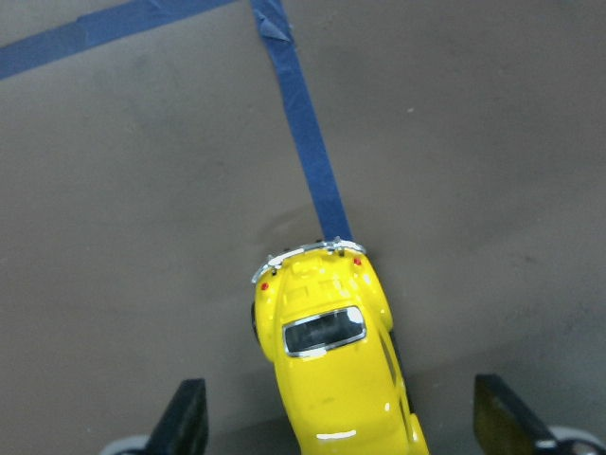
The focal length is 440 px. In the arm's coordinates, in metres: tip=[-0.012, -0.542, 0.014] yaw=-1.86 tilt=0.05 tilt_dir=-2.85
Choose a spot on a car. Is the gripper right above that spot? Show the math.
Car: at (330, 370)
Spot straight below the gripper: (337, 386)
Offset right in the image ≈ -0.004 m
Offset up in the image ≈ 0.018 m
Image right, in the arm's axes = (cos(yaw), sin(yaw)) = (cos(-1.86), sin(-1.86)) = (-0.285, -0.958)
Image up, in the arm's axes = (-sin(yaw), cos(yaw)) = (0.958, -0.285)
Move = offset right · image right + offset up · image up = -0.004 · (-0.285, -0.958) + 0.018 · (0.958, -0.285) = (0.018, -0.001) m
Goal = tip + move = (-0.012, -0.542) + (0.018, -0.001) = (0.006, -0.543) m
Distance to move = √(0.018² + (-0.001)²) = 0.018 m
Lined up (within 0.02 m)? 0.018 < 0.02, so yes
